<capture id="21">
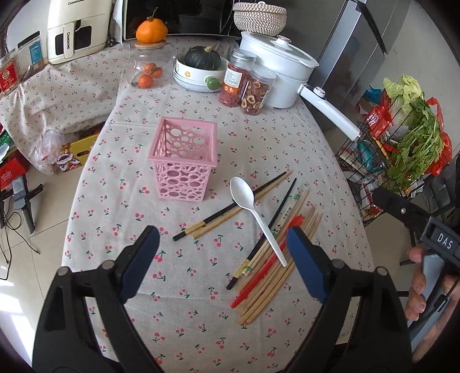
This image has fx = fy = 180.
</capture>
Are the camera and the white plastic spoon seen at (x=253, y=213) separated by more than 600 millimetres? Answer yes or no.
No
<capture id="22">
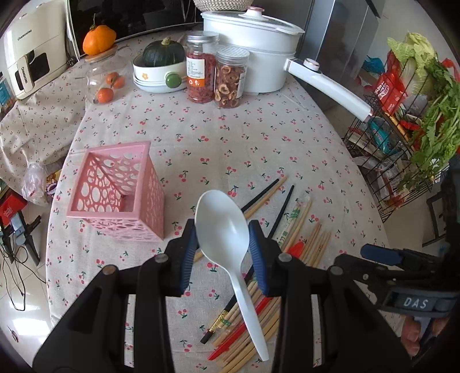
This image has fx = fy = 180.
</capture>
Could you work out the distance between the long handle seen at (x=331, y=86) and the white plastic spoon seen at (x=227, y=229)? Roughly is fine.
335 millimetres
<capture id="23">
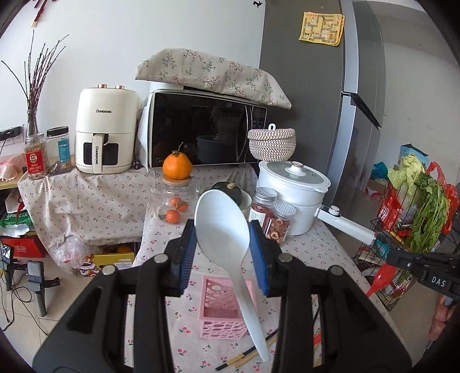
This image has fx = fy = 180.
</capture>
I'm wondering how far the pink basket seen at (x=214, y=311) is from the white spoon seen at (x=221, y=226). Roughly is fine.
222 millimetres
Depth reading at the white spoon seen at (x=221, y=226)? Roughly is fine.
139 millimetres
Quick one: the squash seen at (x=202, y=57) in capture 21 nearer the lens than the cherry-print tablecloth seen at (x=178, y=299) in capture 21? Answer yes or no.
No
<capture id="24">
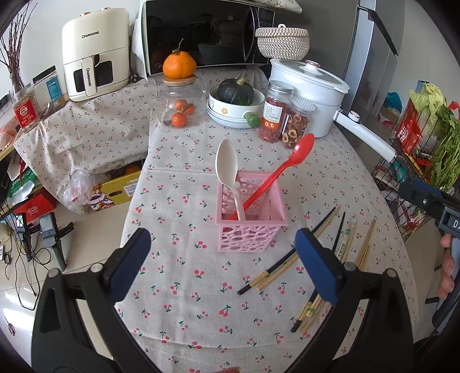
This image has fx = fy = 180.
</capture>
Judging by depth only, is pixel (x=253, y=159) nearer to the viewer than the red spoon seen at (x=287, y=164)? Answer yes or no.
No
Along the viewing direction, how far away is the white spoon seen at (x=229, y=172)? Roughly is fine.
203 millimetres
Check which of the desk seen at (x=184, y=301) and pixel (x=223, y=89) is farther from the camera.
Pixel (x=223, y=89)
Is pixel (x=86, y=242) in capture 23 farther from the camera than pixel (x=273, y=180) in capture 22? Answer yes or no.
Yes
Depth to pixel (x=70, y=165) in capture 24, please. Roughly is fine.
437 millimetres
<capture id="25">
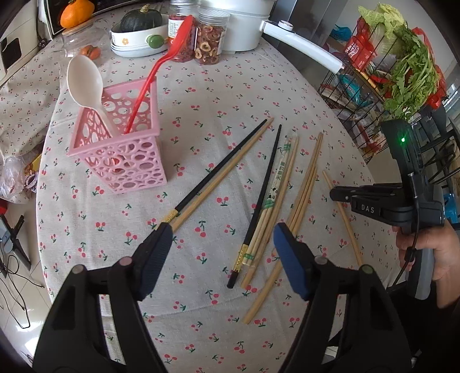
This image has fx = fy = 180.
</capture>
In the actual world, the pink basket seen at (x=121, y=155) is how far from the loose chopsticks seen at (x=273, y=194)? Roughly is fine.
171 millimetres
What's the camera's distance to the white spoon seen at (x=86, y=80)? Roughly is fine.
102 millimetres
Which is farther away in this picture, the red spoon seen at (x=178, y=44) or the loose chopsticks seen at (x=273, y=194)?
The loose chopsticks
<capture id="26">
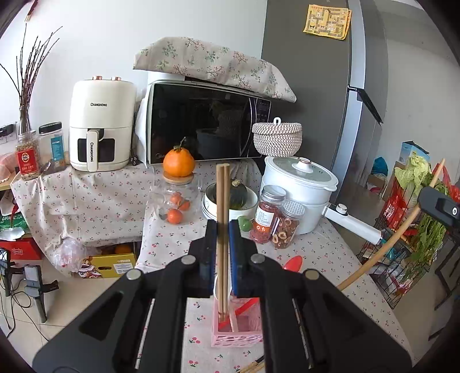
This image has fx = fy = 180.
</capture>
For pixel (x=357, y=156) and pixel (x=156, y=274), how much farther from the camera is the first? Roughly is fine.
532 millimetres
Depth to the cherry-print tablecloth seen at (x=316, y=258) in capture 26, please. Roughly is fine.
385 millimetres
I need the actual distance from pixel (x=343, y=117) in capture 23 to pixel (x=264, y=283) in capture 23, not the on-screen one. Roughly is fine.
711 millimetres
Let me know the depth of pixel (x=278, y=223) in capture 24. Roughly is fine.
169 millimetres
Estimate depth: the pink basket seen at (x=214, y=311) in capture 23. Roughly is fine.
247 millimetres
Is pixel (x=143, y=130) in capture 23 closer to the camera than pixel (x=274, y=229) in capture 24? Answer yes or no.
No
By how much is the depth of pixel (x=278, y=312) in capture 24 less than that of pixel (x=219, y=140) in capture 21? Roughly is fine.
169 millimetres
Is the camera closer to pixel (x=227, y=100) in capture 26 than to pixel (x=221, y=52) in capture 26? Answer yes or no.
No
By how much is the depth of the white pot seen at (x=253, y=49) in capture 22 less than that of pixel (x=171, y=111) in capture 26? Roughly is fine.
201 millimetres
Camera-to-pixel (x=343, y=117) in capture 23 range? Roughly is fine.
535 millimetres
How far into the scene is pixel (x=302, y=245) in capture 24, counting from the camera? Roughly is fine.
95 millimetres
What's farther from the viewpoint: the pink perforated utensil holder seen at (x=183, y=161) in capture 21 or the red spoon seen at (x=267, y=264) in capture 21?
The red spoon
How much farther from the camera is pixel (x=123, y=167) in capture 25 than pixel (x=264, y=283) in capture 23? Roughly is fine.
68 millimetres
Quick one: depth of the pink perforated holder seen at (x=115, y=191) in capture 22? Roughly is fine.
197 millimetres
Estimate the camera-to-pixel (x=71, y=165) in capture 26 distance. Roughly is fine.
419 millimetres
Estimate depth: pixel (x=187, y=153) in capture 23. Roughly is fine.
581 millimetres
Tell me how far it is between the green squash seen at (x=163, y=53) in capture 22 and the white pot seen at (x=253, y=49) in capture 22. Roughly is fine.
184 millimetres
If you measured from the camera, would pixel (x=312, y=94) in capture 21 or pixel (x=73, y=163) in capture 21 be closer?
Pixel (x=312, y=94) in capture 21
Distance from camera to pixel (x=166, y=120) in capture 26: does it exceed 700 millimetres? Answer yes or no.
No
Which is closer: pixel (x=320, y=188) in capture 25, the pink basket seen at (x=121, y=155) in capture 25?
The pink basket seen at (x=121, y=155) in capture 25
